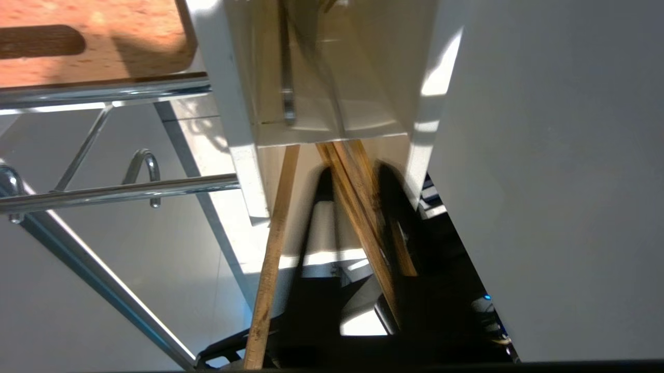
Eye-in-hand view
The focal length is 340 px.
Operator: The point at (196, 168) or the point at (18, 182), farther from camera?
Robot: the point at (196, 168)
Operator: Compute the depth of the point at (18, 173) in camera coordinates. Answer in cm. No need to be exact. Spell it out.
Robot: thirty-three centimetres
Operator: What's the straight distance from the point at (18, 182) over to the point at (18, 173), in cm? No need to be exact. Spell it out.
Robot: one centimetre
